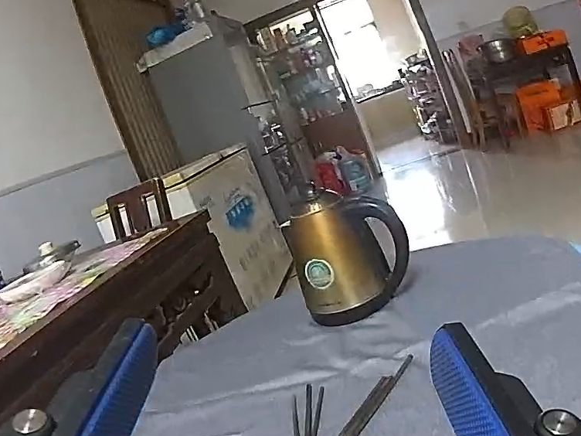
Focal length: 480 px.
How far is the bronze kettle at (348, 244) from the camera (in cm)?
80.1
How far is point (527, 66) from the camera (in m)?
3.69
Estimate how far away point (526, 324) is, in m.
0.55
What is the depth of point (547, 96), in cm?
373.6
